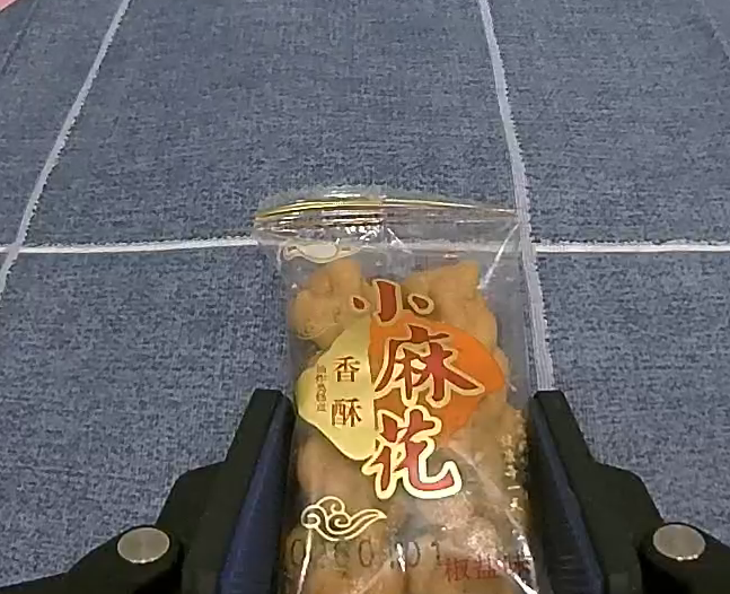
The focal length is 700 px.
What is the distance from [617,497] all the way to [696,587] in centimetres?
2.0

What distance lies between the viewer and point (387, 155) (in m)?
0.172

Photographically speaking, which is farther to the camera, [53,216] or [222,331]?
[53,216]

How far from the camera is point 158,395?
0.449 ft

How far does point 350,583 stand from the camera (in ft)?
0.306

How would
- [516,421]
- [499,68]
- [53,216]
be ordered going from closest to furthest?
[516,421], [53,216], [499,68]

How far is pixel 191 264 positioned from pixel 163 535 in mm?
85

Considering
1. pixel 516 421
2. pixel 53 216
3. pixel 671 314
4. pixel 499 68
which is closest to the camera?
pixel 516 421

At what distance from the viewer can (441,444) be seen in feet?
0.343

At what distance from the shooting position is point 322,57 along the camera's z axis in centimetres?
19.5

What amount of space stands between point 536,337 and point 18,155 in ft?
0.488

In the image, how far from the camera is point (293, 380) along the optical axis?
0.120m

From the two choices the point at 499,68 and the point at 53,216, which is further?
the point at 499,68

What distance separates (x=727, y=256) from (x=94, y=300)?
0.147 m

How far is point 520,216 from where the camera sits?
0.159 meters

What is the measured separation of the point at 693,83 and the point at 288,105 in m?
0.119

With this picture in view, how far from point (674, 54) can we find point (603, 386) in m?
0.121

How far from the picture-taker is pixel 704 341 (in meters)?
0.137

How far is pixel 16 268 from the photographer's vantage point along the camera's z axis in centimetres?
15.7

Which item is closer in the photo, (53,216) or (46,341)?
(46,341)

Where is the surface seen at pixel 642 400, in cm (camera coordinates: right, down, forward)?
(5.5, 2.1, 13.1)

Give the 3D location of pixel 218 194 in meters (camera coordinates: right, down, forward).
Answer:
(-0.036, -0.025, 0.167)

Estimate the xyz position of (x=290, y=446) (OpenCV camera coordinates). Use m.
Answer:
(-0.012, 0.024, 0.108)
